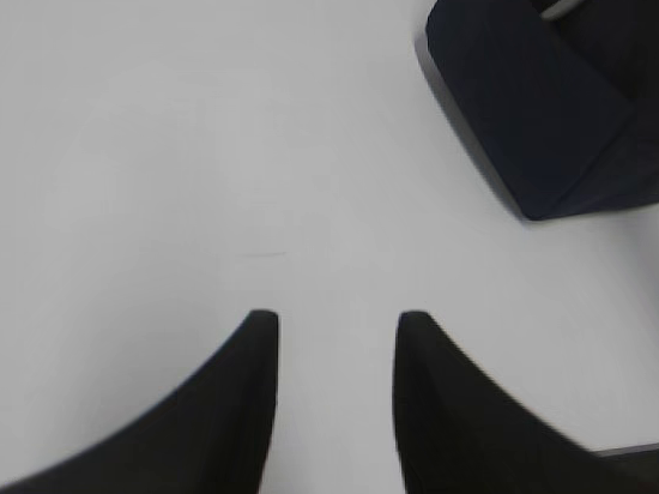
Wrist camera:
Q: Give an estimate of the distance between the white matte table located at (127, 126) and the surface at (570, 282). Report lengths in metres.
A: Close to 0.375 metres.
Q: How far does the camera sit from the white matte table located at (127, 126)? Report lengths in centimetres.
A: Looks like 49.8 centimetres.
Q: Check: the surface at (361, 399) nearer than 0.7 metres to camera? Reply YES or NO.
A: YES
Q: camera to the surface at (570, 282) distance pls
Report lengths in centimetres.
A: Somewhere near 42.9 centimetres.
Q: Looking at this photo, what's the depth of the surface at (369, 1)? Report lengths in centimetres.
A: Roughly 62.8 centimetres.
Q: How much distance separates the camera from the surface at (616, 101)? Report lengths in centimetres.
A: Maybe 36.3 centimetres.
